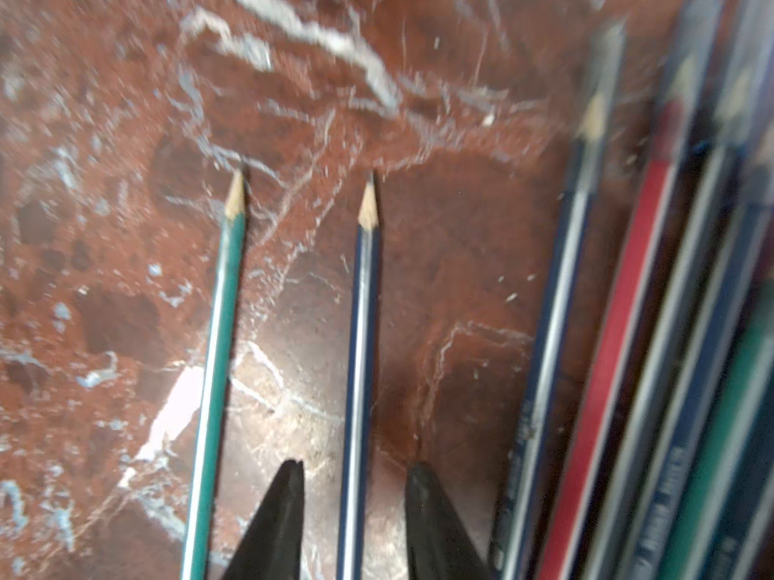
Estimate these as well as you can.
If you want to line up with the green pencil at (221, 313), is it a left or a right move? Left.
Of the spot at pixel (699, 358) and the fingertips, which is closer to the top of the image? The spot at pixel (699, 358).
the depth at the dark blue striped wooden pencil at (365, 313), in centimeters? 13 cm.
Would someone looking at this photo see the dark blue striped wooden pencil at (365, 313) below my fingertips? No.
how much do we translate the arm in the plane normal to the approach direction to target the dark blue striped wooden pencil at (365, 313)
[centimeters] Right by 0 cm and up by 1 cm.
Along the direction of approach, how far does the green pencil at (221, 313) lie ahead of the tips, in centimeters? 5 cm.
